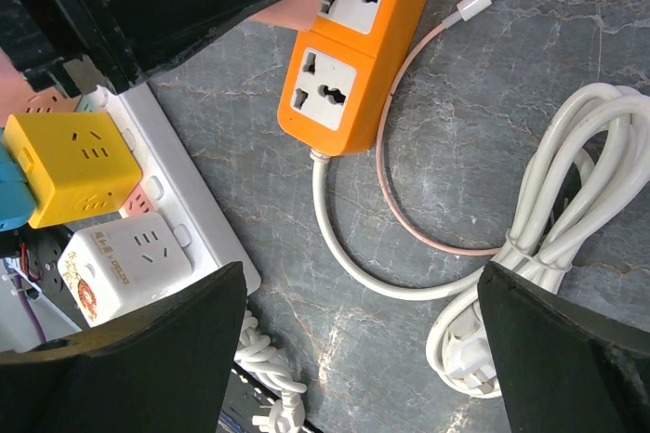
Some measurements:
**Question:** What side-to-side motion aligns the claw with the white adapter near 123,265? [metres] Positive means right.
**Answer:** -0.156

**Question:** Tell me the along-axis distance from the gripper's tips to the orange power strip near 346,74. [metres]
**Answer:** 0.104

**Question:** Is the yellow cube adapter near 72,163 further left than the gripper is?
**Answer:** Yep

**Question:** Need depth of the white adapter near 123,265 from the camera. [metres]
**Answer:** 0.259

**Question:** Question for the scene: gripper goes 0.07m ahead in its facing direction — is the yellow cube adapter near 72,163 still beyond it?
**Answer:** Yep

